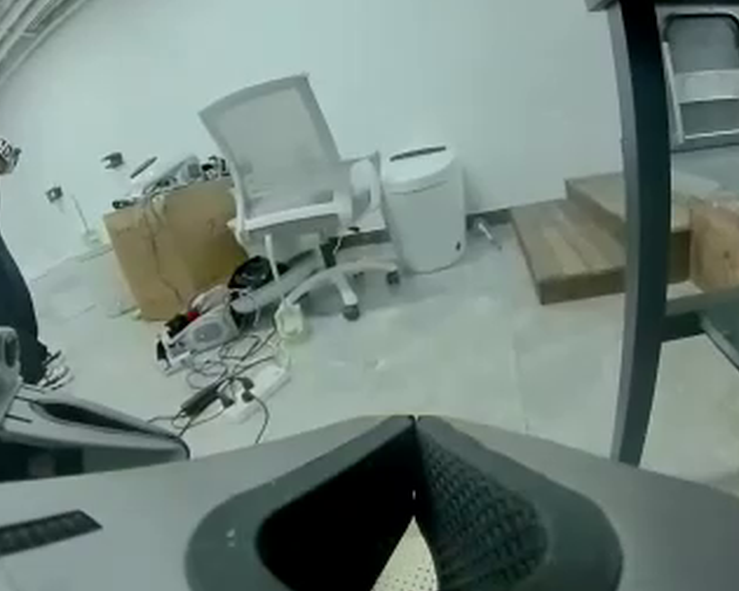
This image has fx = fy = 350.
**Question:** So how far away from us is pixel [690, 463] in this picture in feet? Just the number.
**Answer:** 1.5

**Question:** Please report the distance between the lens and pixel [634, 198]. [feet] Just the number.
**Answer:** 1.0

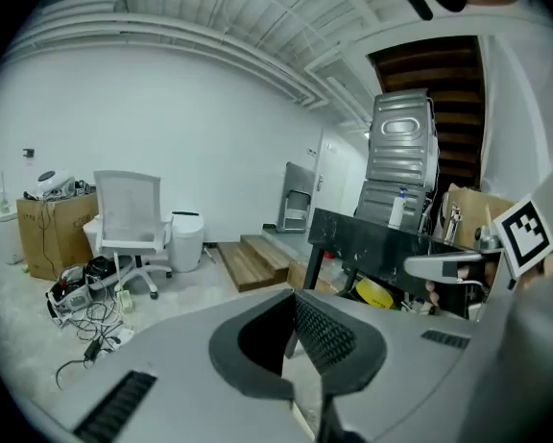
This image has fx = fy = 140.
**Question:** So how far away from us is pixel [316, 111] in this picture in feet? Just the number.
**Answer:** 7.5

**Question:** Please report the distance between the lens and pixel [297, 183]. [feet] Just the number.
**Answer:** 7.4

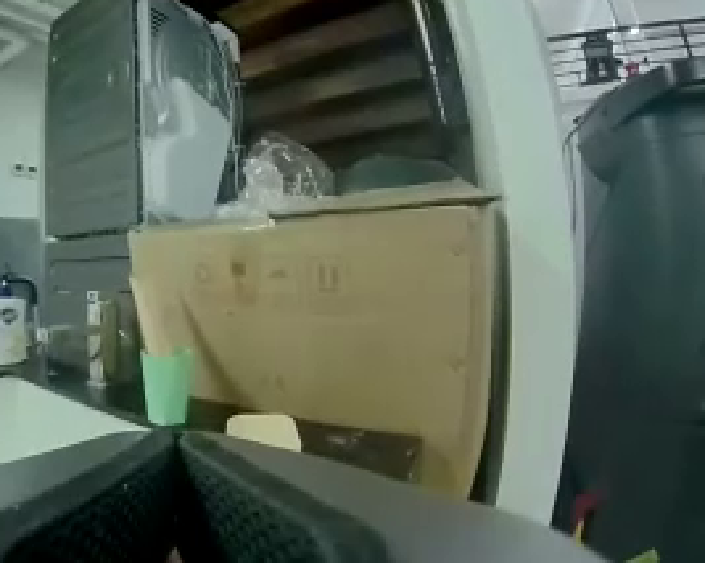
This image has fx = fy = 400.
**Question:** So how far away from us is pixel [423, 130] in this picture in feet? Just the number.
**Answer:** 7.5

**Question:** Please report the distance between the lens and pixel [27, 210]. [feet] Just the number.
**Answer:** 6.9

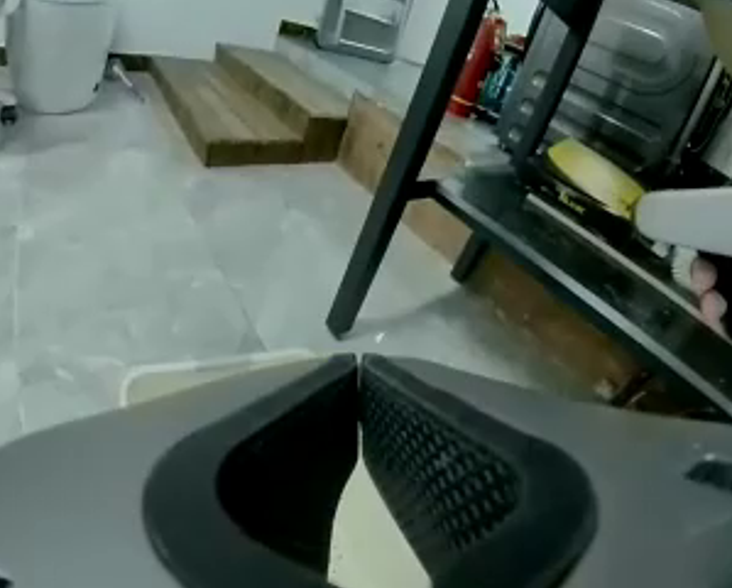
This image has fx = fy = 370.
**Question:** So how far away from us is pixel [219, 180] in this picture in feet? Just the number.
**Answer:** 3.3

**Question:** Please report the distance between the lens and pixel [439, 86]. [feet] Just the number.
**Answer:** 1.4

